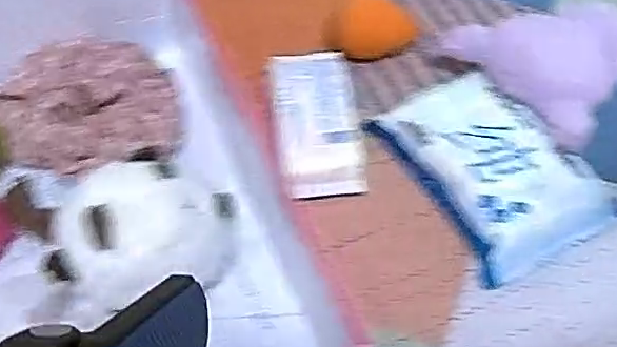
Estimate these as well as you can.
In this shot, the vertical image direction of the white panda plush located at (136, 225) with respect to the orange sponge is down.
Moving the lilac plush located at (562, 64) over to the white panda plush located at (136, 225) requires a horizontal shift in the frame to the left.
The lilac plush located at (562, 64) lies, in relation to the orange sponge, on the right side of it in the image.
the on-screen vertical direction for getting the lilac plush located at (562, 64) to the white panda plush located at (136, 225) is down
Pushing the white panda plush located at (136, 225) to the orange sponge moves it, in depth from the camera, farther
